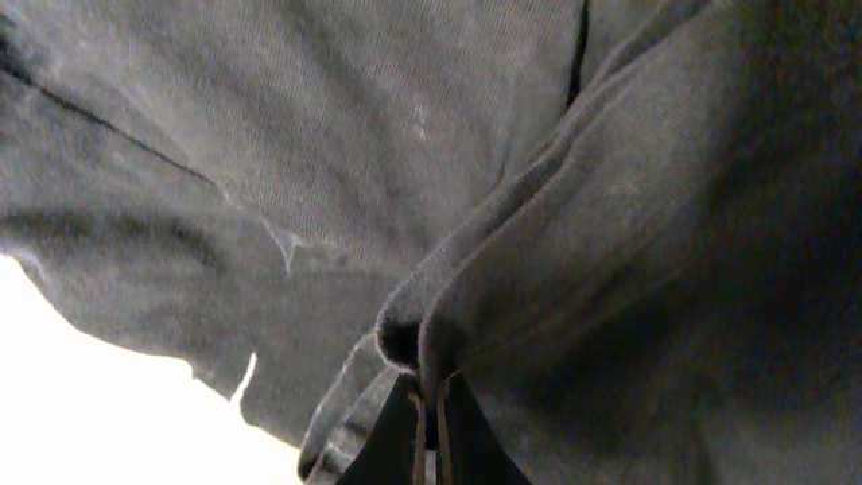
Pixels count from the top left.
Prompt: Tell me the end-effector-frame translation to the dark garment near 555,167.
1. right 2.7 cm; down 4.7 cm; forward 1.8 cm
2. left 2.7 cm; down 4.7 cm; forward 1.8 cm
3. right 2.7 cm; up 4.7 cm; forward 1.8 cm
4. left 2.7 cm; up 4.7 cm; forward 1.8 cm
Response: 3

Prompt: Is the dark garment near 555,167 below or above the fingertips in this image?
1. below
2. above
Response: 2

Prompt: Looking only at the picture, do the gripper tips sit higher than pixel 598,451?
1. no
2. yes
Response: 2

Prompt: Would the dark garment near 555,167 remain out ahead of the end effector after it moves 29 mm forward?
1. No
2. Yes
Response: 1

